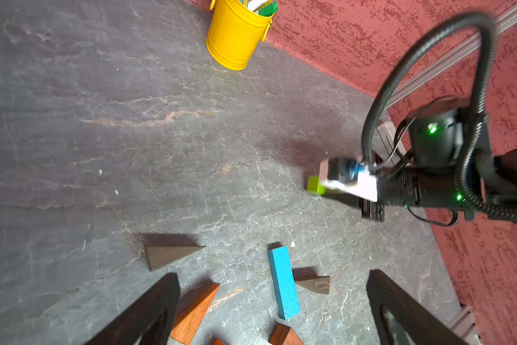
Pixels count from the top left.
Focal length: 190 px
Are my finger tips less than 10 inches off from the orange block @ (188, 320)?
yes
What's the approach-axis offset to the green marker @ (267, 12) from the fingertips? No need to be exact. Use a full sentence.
For the fingertips to be even with the green marker @ (267, 12), the arm must advance 37 centimeters.
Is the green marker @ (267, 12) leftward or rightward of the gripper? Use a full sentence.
To line up with the green marker @ (267, 12), the gripper must shift left.
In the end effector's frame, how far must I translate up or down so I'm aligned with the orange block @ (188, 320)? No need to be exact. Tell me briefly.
It's 13 centimeters down in the gripper's frame.
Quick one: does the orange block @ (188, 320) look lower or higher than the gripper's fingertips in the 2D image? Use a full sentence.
In the 2D image, the orange block @ (188, 320) appears lower than the gripper's fingertips.
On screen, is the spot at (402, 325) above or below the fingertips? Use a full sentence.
The spot at (402, 325) appears below the fingertips in the photo.
